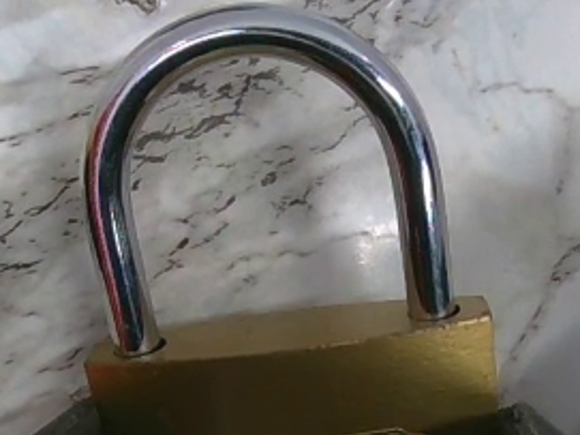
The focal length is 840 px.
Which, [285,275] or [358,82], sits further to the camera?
[285,275]

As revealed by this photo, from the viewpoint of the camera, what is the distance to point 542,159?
0.172 metres

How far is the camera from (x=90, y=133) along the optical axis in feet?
0.409

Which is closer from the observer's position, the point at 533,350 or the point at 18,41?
the point at 18,41

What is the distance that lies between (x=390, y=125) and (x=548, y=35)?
64 mm

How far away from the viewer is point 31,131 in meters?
0.143

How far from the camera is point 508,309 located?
0.572 feet

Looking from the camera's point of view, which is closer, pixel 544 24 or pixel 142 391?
pixel 142 391

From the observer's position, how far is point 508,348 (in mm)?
176

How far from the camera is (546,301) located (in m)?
0.177

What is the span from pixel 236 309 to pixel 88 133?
0.154 feet

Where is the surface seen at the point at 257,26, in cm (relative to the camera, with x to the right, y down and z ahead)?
(-0.4, -2.5, 11.7)

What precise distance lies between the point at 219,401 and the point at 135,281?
2.3cm

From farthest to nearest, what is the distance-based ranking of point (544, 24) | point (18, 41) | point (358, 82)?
point (544, 24) → point (18, 41) → point (358, 82)

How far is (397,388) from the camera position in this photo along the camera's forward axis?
5.16 inches

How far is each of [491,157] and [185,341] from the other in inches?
2.86

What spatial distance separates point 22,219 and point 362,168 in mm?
62

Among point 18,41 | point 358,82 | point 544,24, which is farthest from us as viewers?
point 544,24

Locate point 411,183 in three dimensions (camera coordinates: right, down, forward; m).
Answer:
(0.018, -0.005, 0.124)

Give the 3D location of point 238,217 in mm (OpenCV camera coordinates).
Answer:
(-9, 0, 155)

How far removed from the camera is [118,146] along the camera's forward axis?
124 mm

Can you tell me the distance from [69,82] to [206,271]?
40 millimetres

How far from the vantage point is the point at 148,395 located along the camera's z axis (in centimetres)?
13.4
